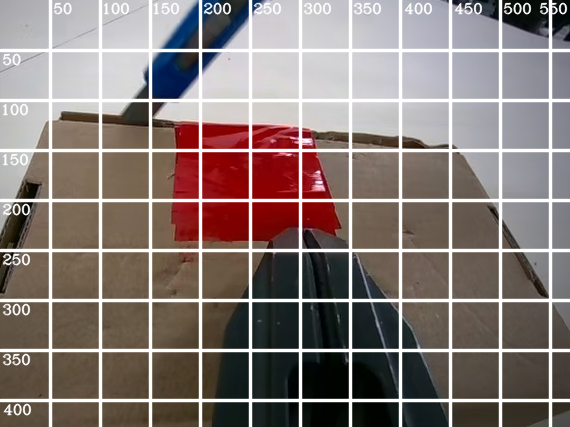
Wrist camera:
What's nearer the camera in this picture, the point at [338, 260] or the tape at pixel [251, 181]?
the point at [338, 260]
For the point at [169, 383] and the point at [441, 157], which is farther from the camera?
the point at [441, 157]
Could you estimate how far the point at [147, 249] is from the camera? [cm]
~9.7 centimeters
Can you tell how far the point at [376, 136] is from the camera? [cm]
~14.7 centimeters
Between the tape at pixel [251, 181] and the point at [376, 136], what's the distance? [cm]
~5.5 centimeters
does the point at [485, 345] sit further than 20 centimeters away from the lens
no
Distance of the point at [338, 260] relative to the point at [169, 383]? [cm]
~4.1 centimeters
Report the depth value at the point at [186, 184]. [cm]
~11.4 centimeters
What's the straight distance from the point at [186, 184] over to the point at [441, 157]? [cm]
~9.2 centimeters
